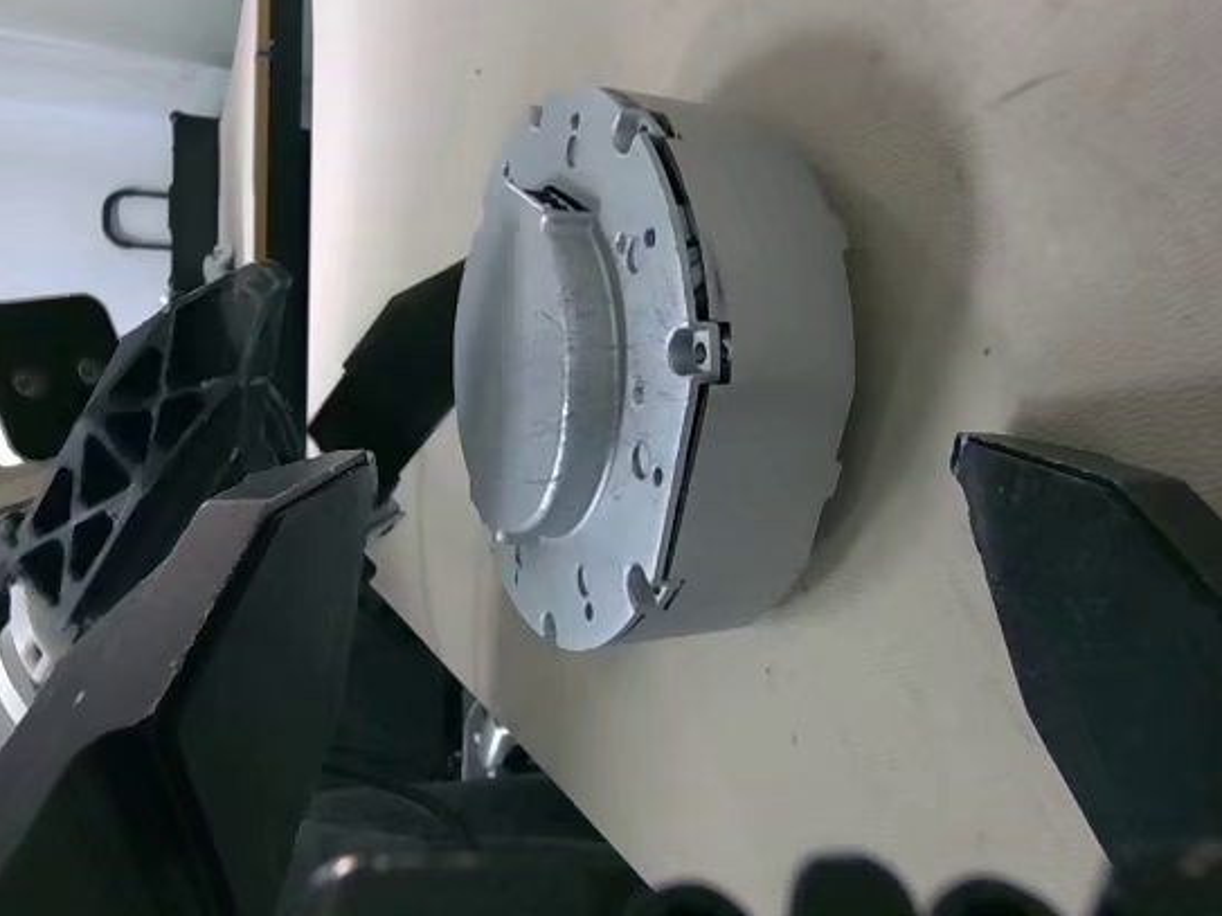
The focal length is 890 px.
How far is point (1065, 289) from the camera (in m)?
0.098
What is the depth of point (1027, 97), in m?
0.102
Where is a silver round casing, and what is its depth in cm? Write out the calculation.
Position in the image: (656, 325)
Edge pixels: (653, 100), (653, 638)
Size in pixels = 638 − 100 = 538 px
Actual size ≈ 6.9 cm
Distance from the camera = focal length × actual size / size in pixels = 890 × 6.9 / 538 = 11.4 cm
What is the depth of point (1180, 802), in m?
0.068
